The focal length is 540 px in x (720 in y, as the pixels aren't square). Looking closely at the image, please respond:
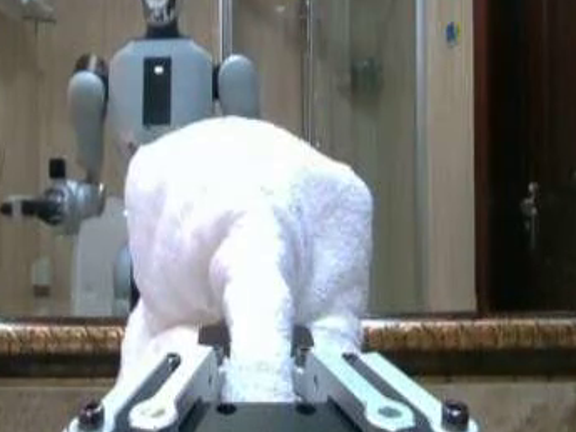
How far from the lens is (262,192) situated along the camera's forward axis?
21.6cm

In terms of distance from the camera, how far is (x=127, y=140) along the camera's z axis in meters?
1.376

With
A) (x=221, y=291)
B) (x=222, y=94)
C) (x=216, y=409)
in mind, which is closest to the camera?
(x=216, y=409)

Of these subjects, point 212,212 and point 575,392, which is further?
point 575,392

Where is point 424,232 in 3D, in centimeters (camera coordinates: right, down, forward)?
(55.7, 4.5, 232.2)

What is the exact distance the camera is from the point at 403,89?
2419 mm

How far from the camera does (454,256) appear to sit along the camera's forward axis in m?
2.030

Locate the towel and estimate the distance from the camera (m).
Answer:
(246, 237), 0.205 m

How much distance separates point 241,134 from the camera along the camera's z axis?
0.236 m

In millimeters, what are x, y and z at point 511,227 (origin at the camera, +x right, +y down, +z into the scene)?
(690, 22, 1777)

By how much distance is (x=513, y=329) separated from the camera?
23.63 inches

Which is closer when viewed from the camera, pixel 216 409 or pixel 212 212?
pixel 216 409

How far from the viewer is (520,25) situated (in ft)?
5.681

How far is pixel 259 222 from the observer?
0.209m

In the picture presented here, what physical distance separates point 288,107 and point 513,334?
2.555 m

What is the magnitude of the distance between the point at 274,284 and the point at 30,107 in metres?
3.054

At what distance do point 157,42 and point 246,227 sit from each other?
4.219ft

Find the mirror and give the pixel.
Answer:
(354, 55)

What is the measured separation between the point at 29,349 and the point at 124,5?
2.708 metres
